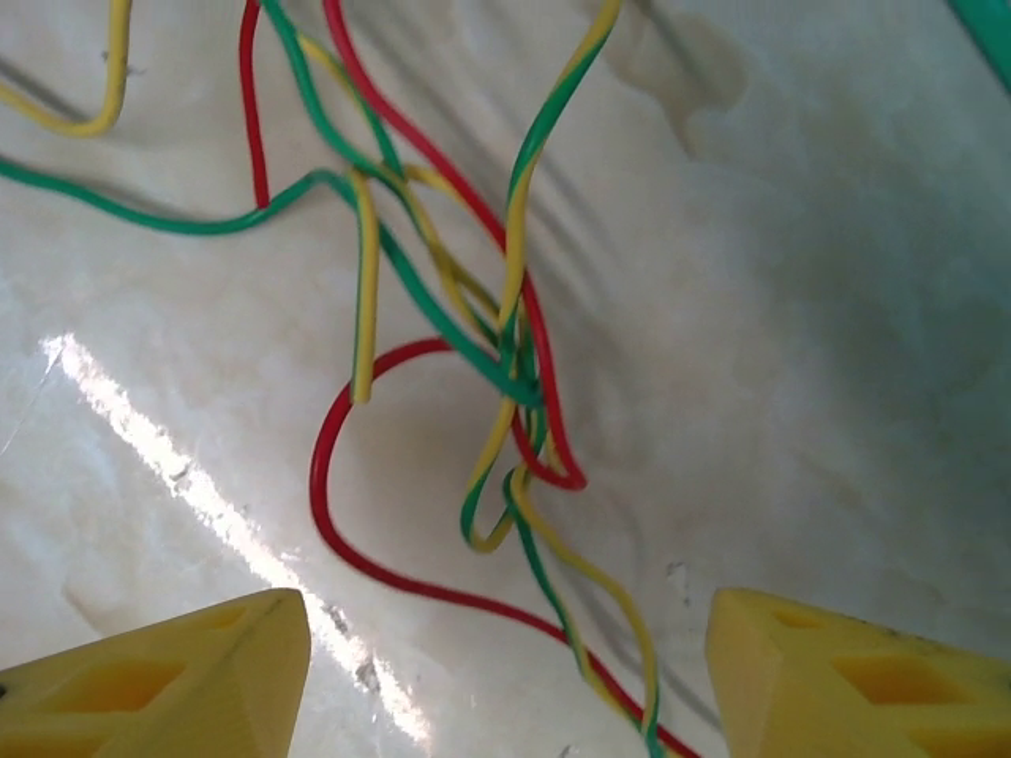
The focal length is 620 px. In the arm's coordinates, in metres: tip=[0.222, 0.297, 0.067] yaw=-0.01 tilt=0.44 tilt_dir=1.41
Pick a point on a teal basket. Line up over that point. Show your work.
Teal basket: at (988, 30)
Going straight down, the gripper lands at: (491, 526)
Offset right in the picture ≈ 0.123 m
Offset up in the picture ≈ 0.121 m
Picture right, in the arm's axes = (cos(yaw), sin(yaw)) = (cos(-0.01), sin(-0.01)) = (1.000, -0.010)
Picture up, in the arm's axes = (-sin(yaw), cos(yaw)) = (0.010, 1.000)
Move = offset right * picture right + offset up * picture up = 0.123 * (1.000, -0.010) + 0.121 * (0.010, 1.000) = (0.124, 0.120) m
Goal = tip + move = (0.222, 0.297) + (0.124, 0.120) = (0.346, 0.417) m
Length of the move = sqrt(0.124^2 + 0.120^2) = 0.173 m
Lined up before the move (within 0.02 m)? 0.173 >= 0.02, so no
